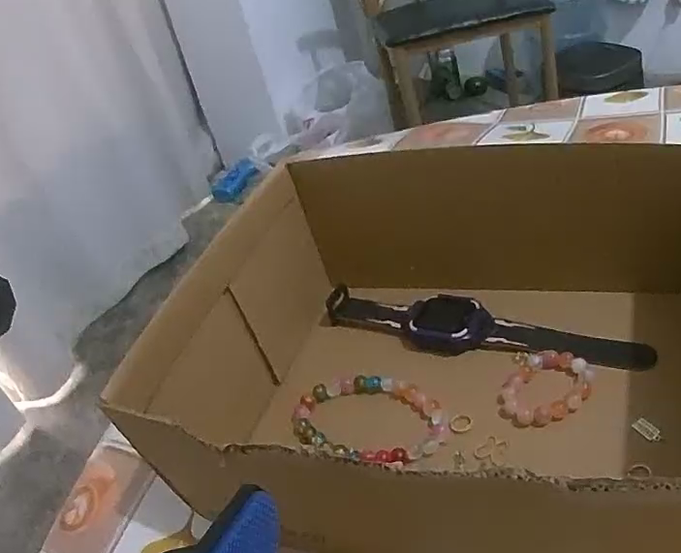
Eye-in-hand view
How far does the chair at (456, 9) lie from the point of view of this shot in inches?
53.2 inches
Which one's further back, the open cardboard box at (504, 541) or the point at (13, 389)?
the point at (13, 389)
Find the distance between the black watch at (450, 323) and the camera. Use inches.
14.6 inches
What is the depth value of the point at (310, 260) in inches?
17.4 inches
distance camera the point at (263, 117)
Use inches.
69.3 inches
From the black watch at (450, 323), how far is the chair at (456, 9) in inches?
47.8 inches
how far between the point at (13, 389) and the open cardboard box at (504, 541)
Use inches.
53.8 inches
I'd like the distance from the camera to the point at (402, 458). Use inches.
12.3 inches
